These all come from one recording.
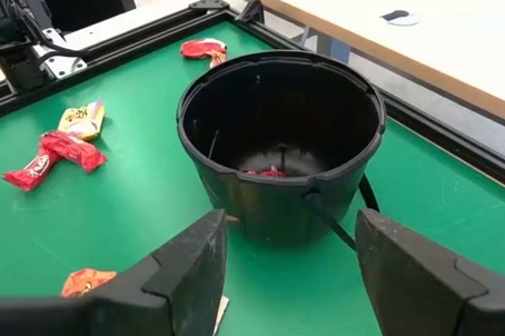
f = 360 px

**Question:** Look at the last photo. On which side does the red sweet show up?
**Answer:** Left

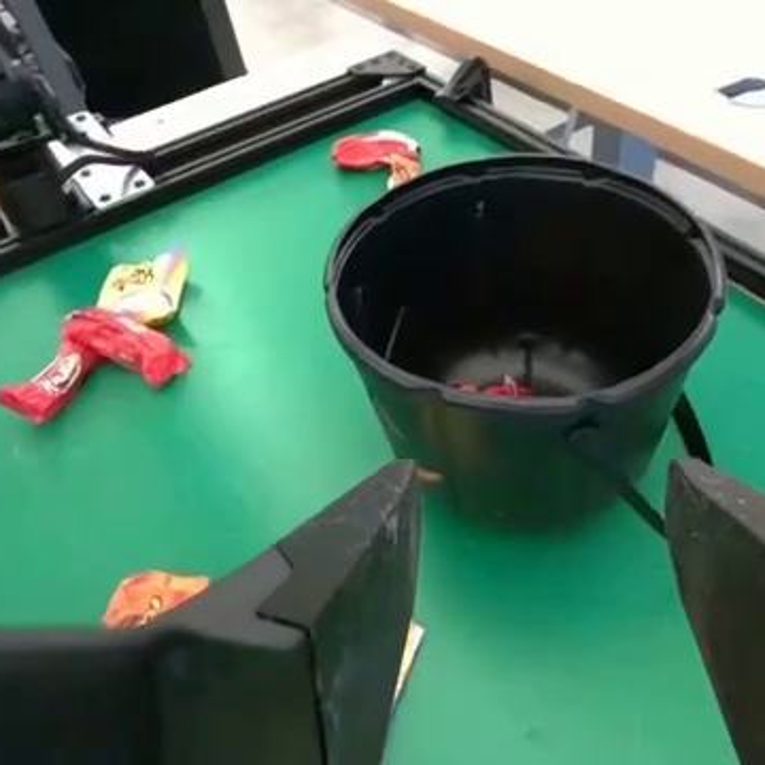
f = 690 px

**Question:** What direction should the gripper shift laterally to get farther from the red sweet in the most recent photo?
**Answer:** Right

